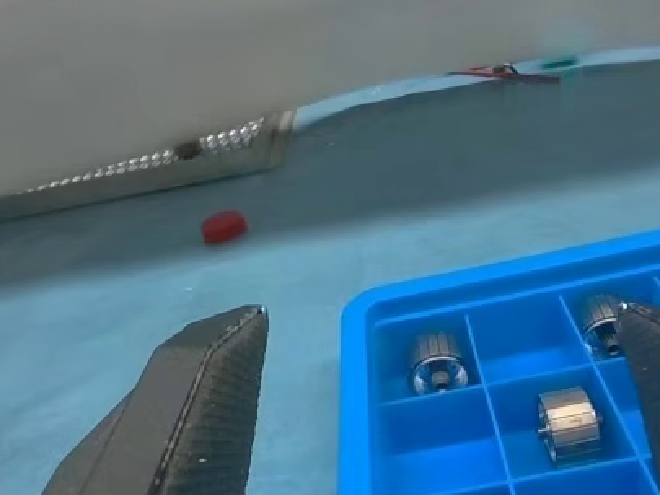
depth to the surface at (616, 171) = 51.1cm.
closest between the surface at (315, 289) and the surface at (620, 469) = The surface at (620, 469).
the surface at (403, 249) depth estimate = 49.4cm.
